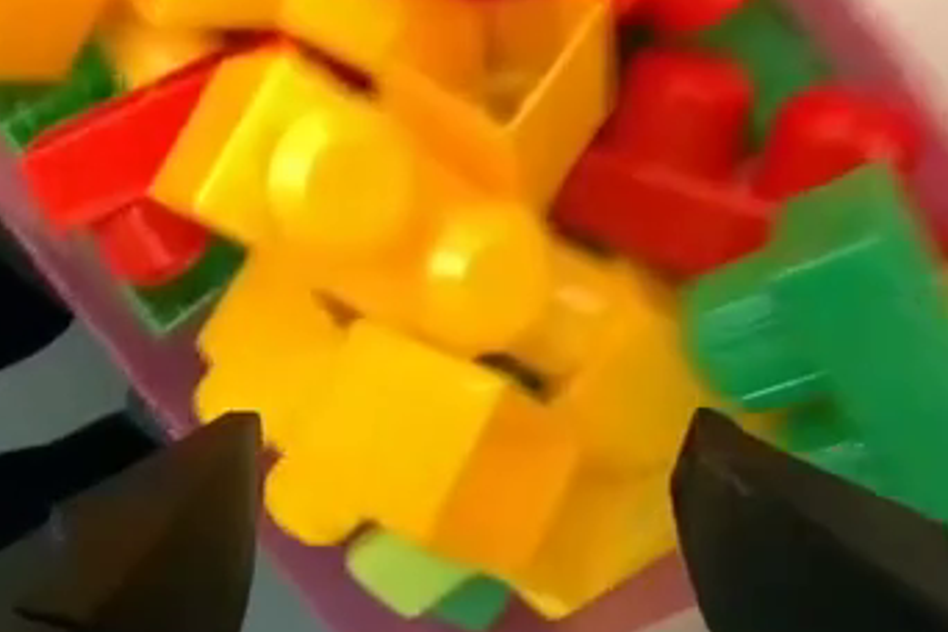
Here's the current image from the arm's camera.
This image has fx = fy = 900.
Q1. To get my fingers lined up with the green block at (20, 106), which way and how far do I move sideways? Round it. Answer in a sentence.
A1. To line the gripper up with the green block at (20, 106), it needs to move 0.10 metres left.

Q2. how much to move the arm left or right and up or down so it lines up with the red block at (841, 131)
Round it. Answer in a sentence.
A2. You point straight at the red block at (841, 131) after moving 0.07 metres right and 0.03 metres up.

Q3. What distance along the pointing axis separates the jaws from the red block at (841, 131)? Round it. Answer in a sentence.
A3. Looking down the gripper's axis, the fingertips are behind the red block at (841, 131) by 0.07 metres.

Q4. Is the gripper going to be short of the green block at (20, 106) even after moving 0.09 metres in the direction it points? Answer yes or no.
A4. Yes

